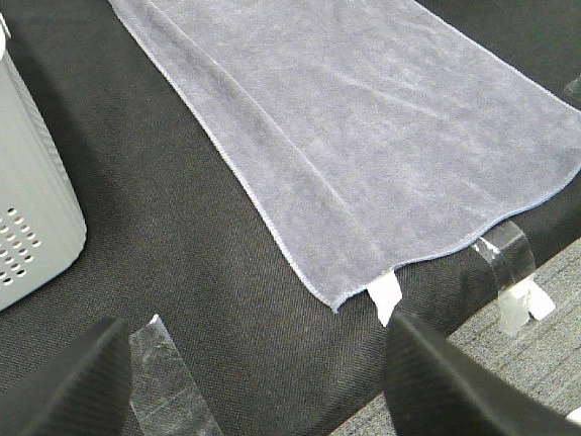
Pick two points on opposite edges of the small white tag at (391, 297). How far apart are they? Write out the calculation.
True size ≈ 2.2 cm
Opposite edges: (375, 304), (402, 293)
Size in the image = √((402 − 375)² + (304 − 293)²) = 29 px
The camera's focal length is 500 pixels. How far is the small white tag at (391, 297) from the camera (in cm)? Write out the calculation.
Distance = focal length × true size ÷ size in the image = 500 × 2.2 ÷ 29 = 37.9 cm
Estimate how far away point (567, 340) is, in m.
1.126
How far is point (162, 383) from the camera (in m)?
0.346
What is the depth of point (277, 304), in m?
0.375
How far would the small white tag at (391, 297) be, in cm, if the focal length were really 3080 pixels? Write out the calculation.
Distance = focal length × true size ÷ size in the image = 3080 × 2.2 ÷ 29 = 233.7 cm
